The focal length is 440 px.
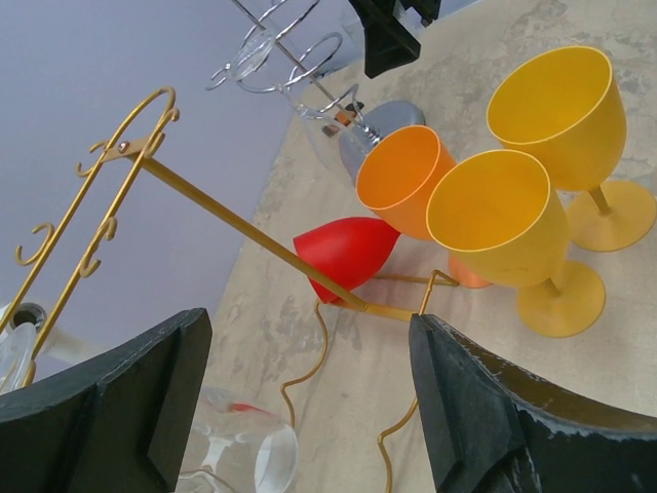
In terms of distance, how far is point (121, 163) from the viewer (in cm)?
67.7

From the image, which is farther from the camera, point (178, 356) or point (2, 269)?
point (2, 269)

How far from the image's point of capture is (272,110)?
2.972 ft

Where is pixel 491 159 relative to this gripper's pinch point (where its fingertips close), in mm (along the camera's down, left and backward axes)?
(-87, -122, -162)

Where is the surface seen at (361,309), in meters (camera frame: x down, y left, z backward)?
(0.068, -0.036, -0.474)

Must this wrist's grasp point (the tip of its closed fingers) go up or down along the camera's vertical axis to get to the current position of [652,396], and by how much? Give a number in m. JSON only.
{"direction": "down", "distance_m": 0.084}

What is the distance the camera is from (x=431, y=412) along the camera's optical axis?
11.8cm

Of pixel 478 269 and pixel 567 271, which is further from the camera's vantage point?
pixel 567 271

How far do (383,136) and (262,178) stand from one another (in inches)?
11.96

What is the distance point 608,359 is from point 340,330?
292 millimetres

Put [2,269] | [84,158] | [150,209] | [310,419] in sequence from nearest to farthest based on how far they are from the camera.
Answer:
[310,419], [2,269], [84,158], [150,209]

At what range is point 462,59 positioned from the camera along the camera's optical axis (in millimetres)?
654

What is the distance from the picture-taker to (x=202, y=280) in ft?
2.476

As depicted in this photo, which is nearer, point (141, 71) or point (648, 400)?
point (648, 400)

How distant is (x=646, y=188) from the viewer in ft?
1.278

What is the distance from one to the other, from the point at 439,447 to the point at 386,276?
0.430 m

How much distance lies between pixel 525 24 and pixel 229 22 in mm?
536

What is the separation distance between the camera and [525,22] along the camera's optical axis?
60.3 centimetres

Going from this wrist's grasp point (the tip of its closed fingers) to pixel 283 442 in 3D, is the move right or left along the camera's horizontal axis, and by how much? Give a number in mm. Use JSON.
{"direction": "left", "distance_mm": 22}

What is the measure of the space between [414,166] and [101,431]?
361 mm

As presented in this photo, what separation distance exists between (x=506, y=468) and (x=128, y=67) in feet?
2.576

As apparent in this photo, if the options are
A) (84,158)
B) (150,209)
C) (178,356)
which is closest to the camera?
(178,356)

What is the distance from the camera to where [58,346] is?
15.74 inches

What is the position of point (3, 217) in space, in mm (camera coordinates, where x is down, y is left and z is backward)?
(-37, 418, -564)

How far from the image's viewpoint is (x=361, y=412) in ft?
1.541

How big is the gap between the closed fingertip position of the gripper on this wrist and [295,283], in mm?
508

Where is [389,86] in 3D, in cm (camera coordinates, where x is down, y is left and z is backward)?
(-27.0, -10.3, -74.7)
